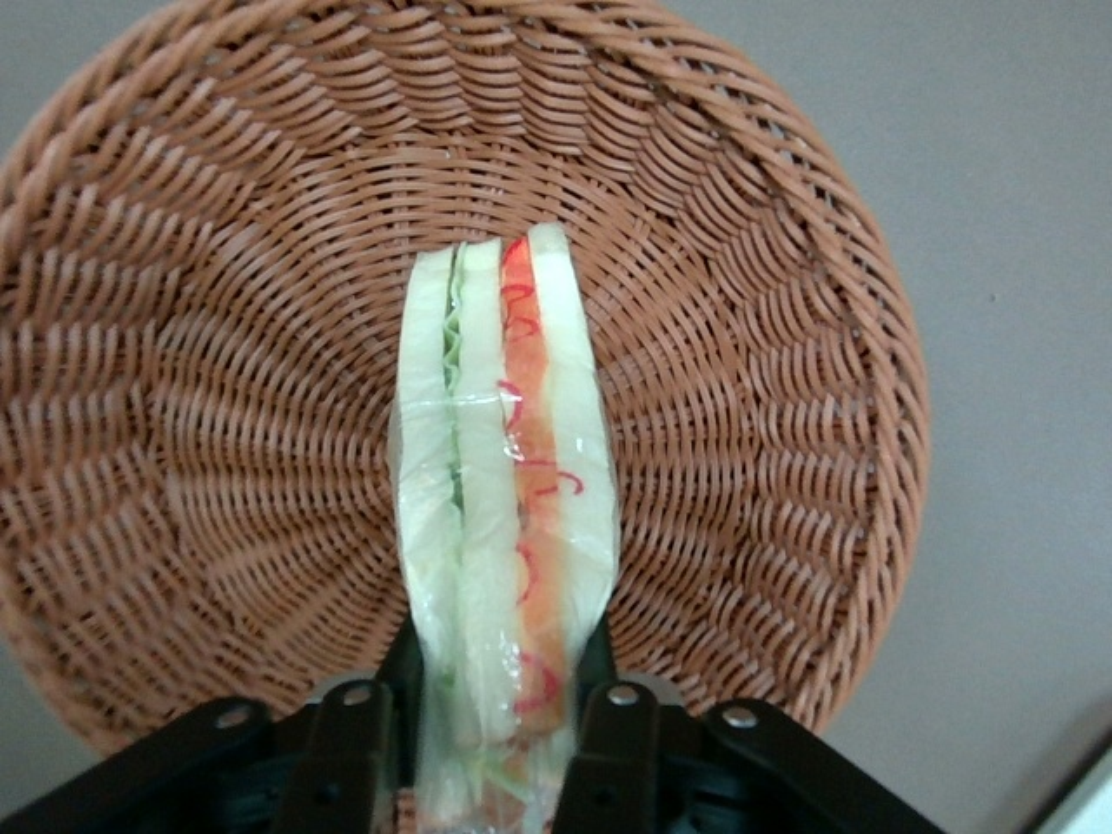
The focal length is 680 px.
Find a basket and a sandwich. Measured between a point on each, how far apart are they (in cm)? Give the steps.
Basket: at (211, 348), depth ≈ 23.3 cm
Sandwich: at (506, 471), depth ≈ 14.5 cm
Gap across the image ≈ 11.6 cm
Depth gap = 23.3 − 14.5 = 8.8 cm
Distance = √(gap across the image² + depth gap²) = √(11.6² + 8.8²) = 14.6 cm
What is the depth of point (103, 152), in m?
0.185
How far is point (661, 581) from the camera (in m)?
0.249
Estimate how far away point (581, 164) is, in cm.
22.3
